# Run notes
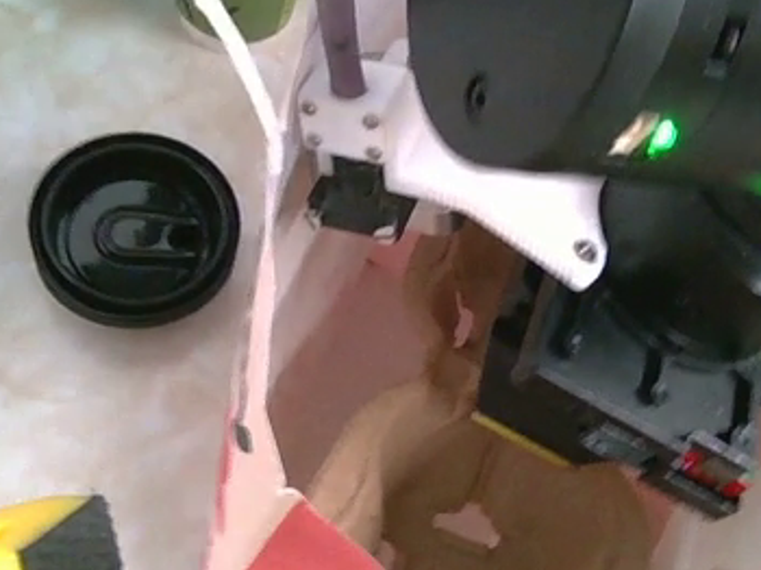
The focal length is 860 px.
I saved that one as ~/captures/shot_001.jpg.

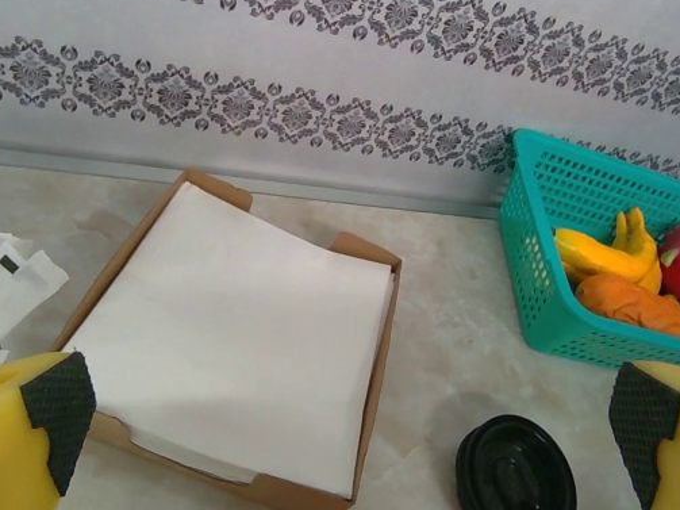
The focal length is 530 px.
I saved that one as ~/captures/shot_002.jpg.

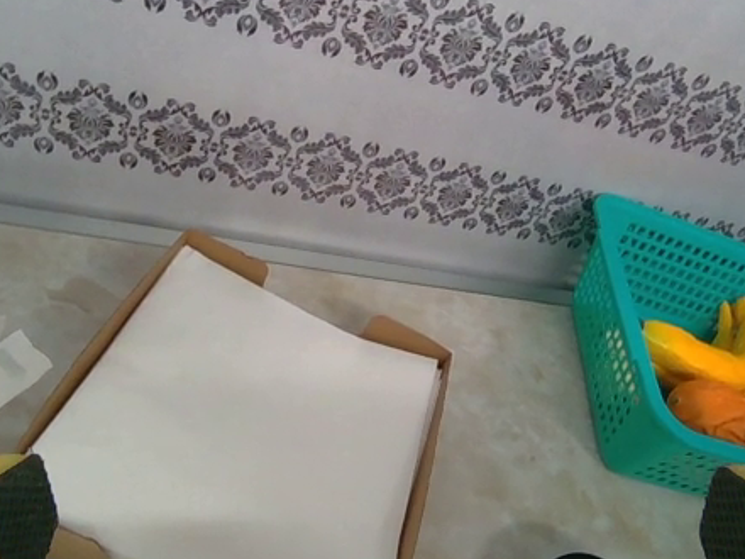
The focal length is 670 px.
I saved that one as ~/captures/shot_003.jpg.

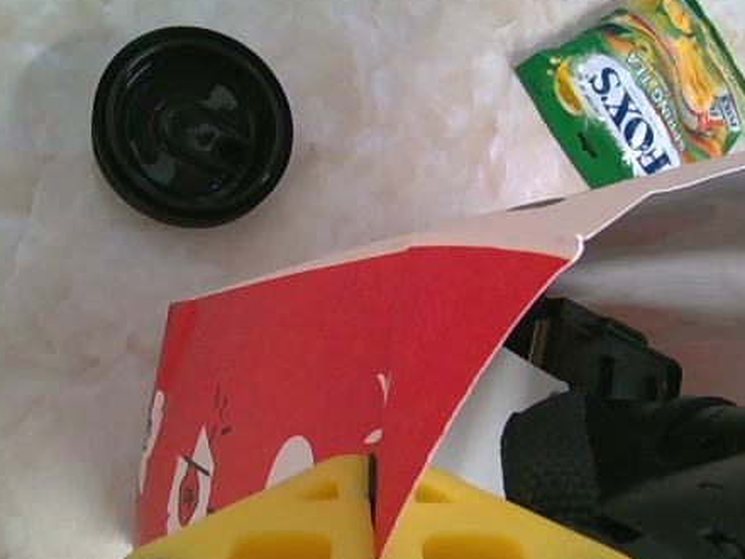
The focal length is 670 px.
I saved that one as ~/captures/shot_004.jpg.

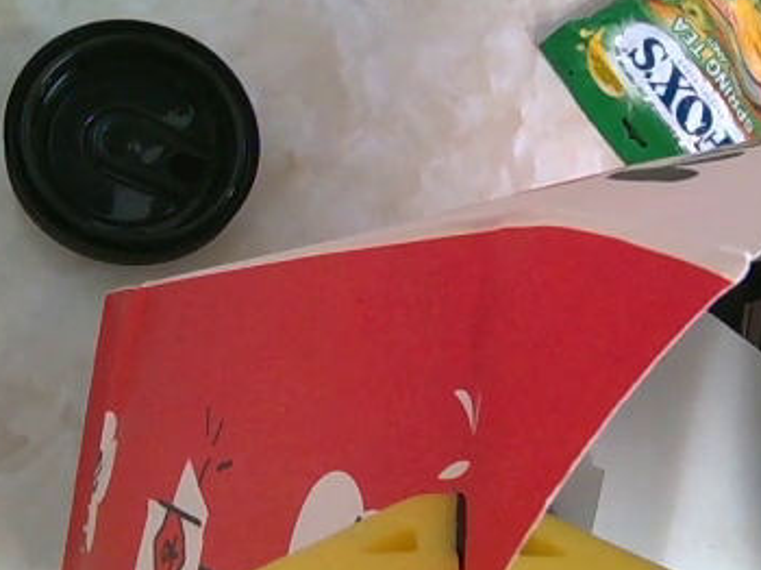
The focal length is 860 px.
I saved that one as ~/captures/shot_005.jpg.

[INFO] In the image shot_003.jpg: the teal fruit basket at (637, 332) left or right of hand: right
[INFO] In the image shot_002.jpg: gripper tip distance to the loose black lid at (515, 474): 38 cm
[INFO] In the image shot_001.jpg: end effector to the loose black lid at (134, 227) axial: 29 cm
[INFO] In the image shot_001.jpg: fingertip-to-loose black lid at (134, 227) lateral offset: 15 cm left
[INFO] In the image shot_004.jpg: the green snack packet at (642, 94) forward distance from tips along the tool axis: 35 cm
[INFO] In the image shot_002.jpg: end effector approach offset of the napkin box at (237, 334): 23 cm
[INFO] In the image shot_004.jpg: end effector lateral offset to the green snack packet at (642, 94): 17 cm right
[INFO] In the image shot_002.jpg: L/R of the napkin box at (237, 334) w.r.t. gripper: left
